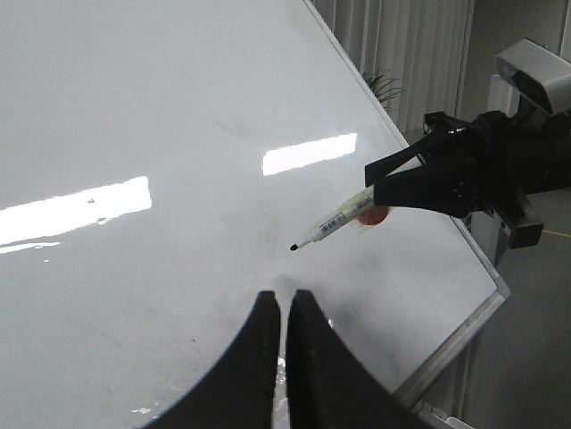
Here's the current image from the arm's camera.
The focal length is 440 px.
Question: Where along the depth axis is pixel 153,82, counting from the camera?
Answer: 42.8 centimeters from the camera.

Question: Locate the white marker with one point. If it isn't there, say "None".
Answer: 334,223

